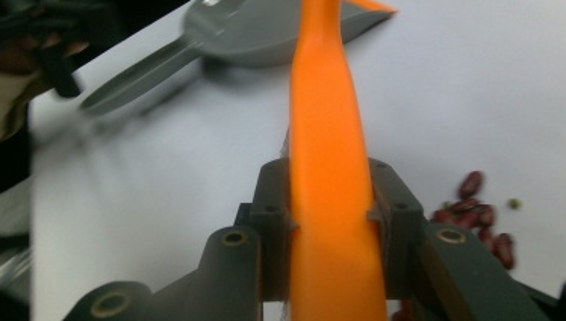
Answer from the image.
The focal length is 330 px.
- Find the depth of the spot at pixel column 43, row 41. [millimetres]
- Estimated at 243 millimetres.
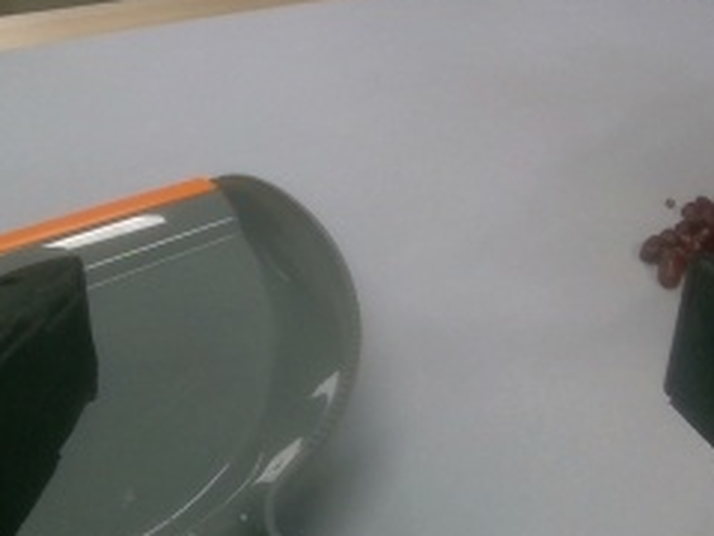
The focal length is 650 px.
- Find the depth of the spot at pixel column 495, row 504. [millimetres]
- Estimated at 177 millimetres.
